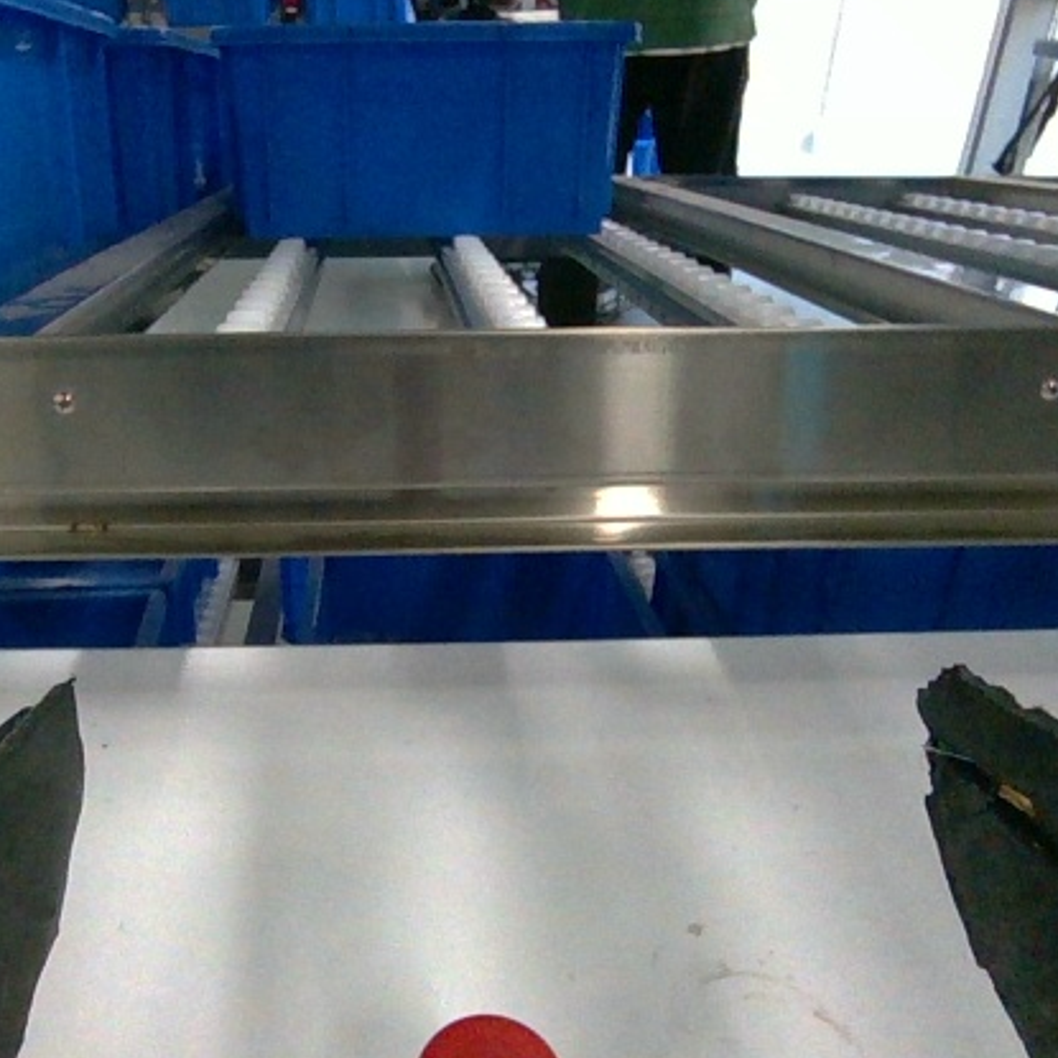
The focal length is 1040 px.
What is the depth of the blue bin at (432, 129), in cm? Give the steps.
Actual size: about 32.2 cm
Edges: (231, 132), (613, 128)
Size in the image = sqrt((613 - 231)^2 + (132 - 128)^2) = 382 px
Depth = focal length * actual size / size in the image = 1040 * 32.2 / 382 = 87.7 cm
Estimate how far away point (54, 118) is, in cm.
65.5
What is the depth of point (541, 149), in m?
0.876
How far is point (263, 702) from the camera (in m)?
0.483
